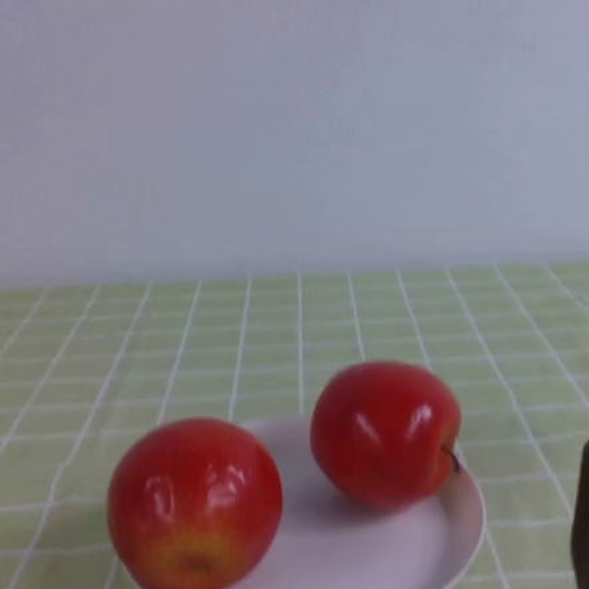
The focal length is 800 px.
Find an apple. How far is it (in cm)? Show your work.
Pixel: (195, 490)
Edges: (115, 551), (274, 460)
Span in pixels = sqrt((274 - 115)**2 + (551 - 460)**2) = 183 px
Physical span ~ 8.2 cm
Depth = focal length * physical span / span in pixels = 800 * 8.2 / 183 = 35.8 cm
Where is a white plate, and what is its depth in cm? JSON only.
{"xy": [345, 571], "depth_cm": 40.0}
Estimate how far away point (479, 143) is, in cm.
73.0
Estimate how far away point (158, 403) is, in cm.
56.6
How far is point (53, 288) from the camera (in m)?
0.773
